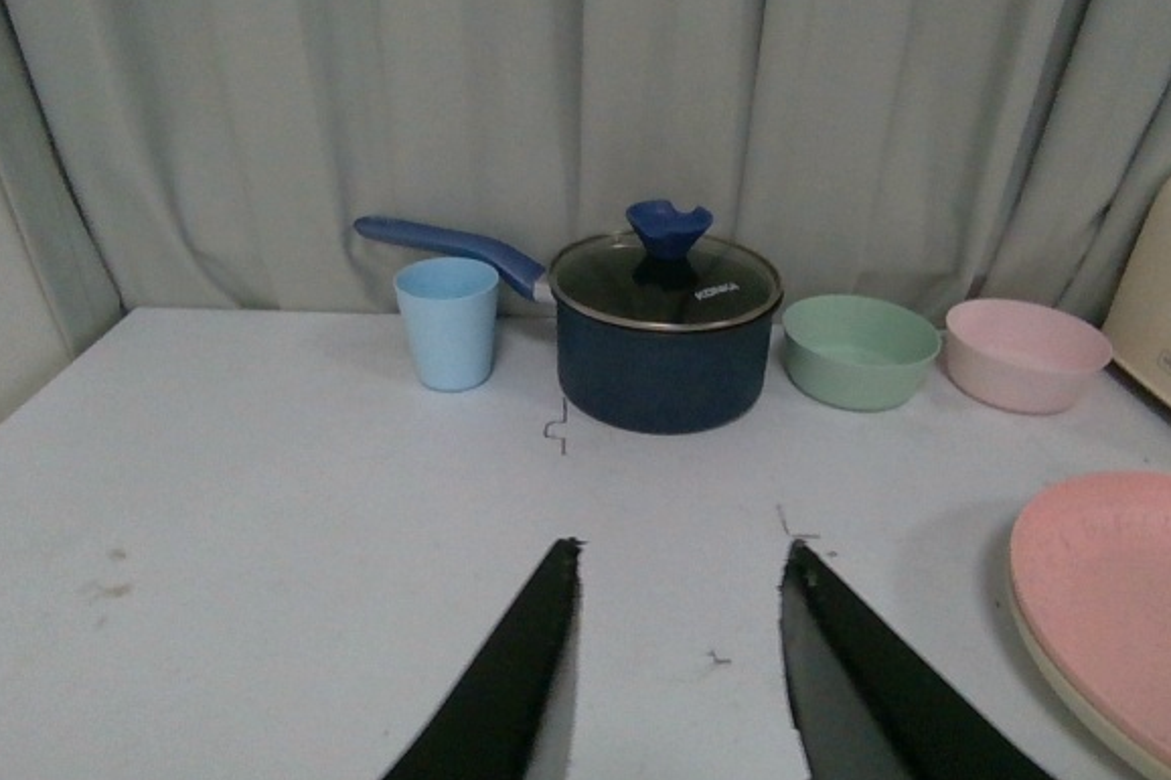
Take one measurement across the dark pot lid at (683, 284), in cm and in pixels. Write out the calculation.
True span ≈ 16.4 cm
Endpoints: (549, 275), (780, 291)
Span in the image = √((780 − 549)² + (291 − 275)²) = 232 px
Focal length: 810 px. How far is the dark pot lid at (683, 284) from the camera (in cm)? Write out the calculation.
Distance from the camera = focal length × true span / span in the image = 810 × 16.4 / 232 = 57.3 cm
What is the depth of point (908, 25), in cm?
56.0
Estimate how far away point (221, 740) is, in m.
0.369
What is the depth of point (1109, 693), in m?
0.378
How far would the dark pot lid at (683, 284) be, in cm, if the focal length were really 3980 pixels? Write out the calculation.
Distance from the camera = focal length × true span / span in the image = 3980 × 16.4 / 232 = 281.3 cm
